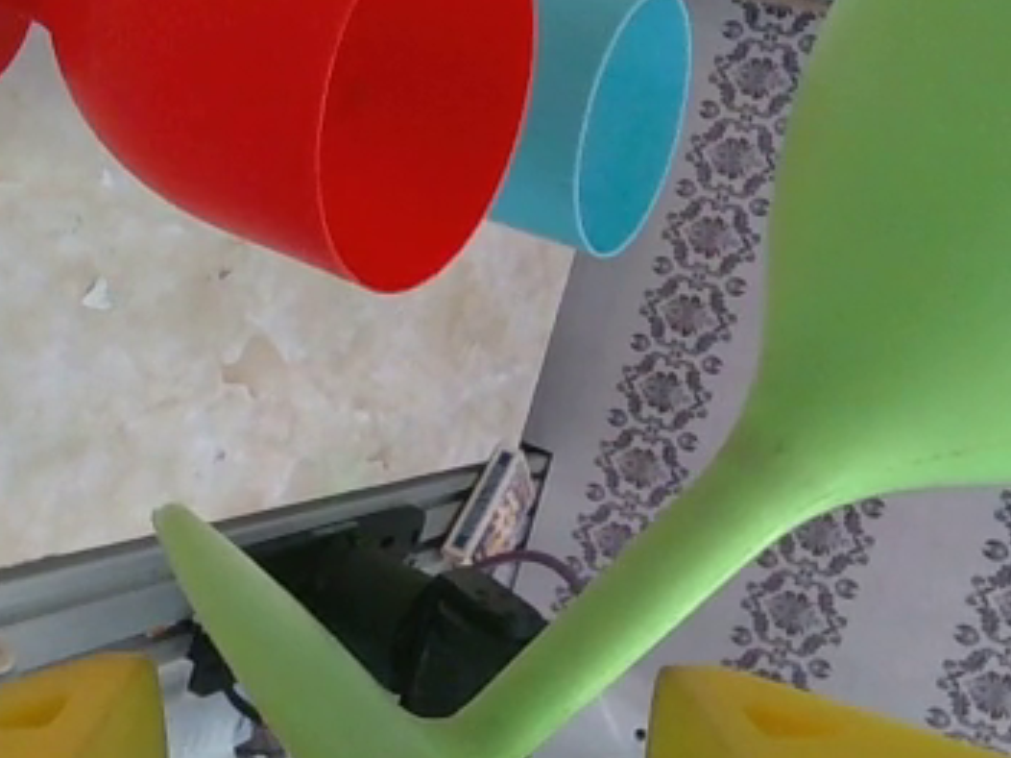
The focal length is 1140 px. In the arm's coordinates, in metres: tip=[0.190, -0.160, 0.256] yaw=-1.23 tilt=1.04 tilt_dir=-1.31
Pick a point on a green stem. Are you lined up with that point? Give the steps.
Green stem: pixel (649, 595)
Going straight down, the gripper lands at: (408, 714)
Gap right in the picture ≈ 0.027 m
Gap up in the picture ≈ -0.003 m
Picture right, in the arm's axes = (cos(yaw), sin(yaw)) = (cos(-1.23), sin(-1.23)) = (0.334, -0.942)
Picture up, in the arm's axes = (-sin(yaw), cos(yaw)) = (0.942, 0.334)
Move = gap right · picture right + gap up · picture up = 0.027 · (0.334, -0.942) + (-0.003) · (0.942, 0.334) = (0.006, -0.026) m
New position = tip + move = (0.190, -0.160) + (0.006, -0.026) = (0.196, -0.186) m
Length of the move = √(0.006² + (-0.026)²) = 0.027 m
Lined up (within 0.02 m)? 0.027 ≥ 0.02, so no
